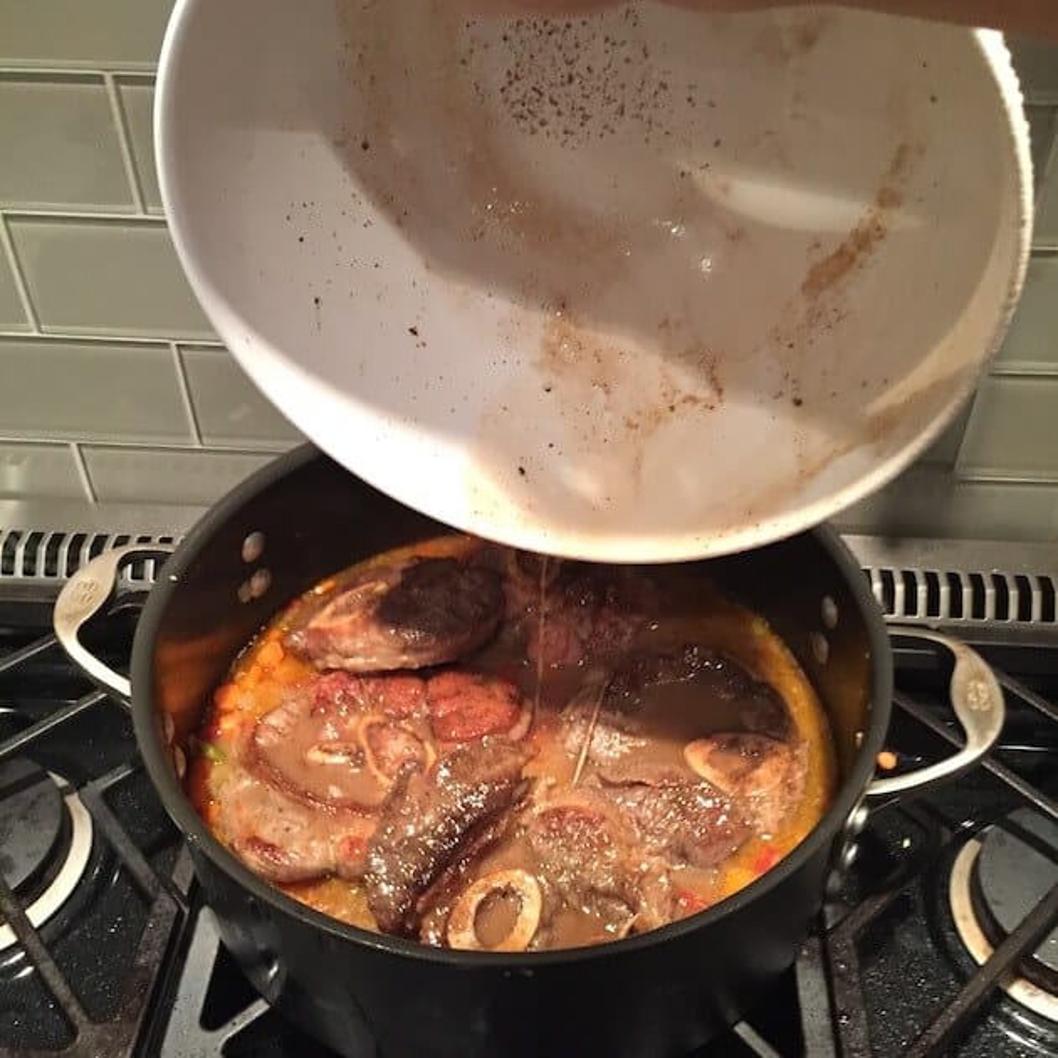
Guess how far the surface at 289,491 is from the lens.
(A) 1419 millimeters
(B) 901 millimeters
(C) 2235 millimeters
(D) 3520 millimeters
B
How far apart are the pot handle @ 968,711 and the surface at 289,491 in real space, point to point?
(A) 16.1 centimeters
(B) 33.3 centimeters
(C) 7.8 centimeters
B
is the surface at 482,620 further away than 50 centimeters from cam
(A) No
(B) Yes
B
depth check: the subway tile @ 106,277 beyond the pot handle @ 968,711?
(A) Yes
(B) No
A
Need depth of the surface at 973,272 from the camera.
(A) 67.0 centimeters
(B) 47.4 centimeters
A
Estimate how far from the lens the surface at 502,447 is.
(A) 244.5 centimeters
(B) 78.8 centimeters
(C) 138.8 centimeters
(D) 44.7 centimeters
B
